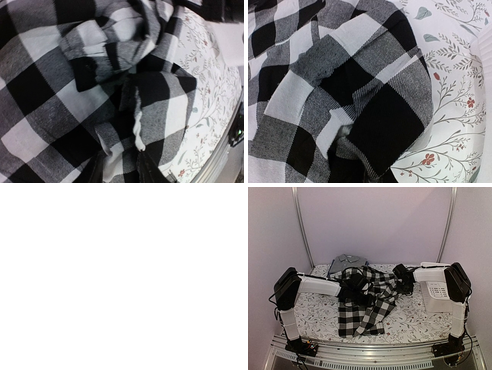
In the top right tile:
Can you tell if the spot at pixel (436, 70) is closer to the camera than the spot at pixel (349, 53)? no
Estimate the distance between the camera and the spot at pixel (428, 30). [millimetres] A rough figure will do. 140 mm
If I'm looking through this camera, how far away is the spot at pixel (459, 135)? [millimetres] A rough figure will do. 130 mm
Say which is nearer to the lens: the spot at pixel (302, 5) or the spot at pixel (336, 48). the spot at pixel (336, 48)
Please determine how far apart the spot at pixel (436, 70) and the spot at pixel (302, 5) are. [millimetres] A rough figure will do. 187 mm
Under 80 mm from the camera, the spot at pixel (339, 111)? no
